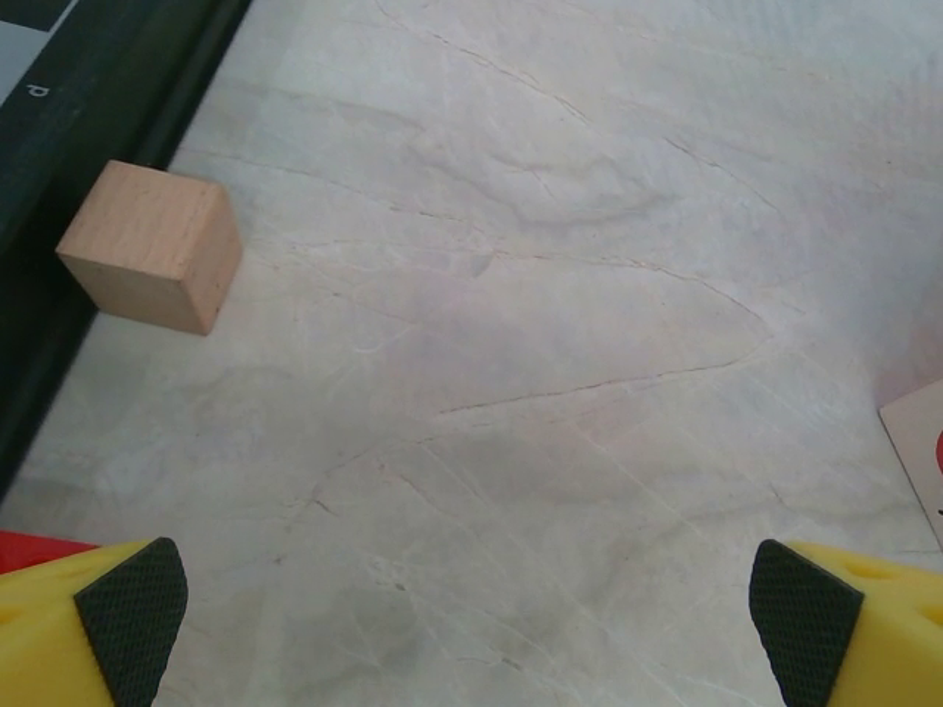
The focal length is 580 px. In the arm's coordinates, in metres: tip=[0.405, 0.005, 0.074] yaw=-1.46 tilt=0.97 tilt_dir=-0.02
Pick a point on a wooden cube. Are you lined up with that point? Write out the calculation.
Wooden cube: at (152, 246)
Going straight down, the gripper lands at: (424, 607)
Gap right in the picture ≈ -0.072 m
Gap up in the picture ≈ 0.074 m
Picture right, in the arm's axes = (cos(yaw), sin(yaw)) = (cos(-1.46), sin(-1.46)) = (0.111, -0.994)
Picture up, in the arm's axes = (-sin(yaw), cos(yaw)) = (0.994, 0.111)
Move = gap right × picture right + gap up × picture up = -0.072 × (0.111, -0.994) + 0.074 × (0.994, 0.111) = (0.066, 0.080) m
Goal = tip + move = (0.405, 0.005) + (0.066, 0.080) = (0.471, 0.085) m
Distance to move = √(0.066² + 0.080²) = 0.104 m
Lined up (within 0.02 m)? 0.104 ≥ 0.02, so no
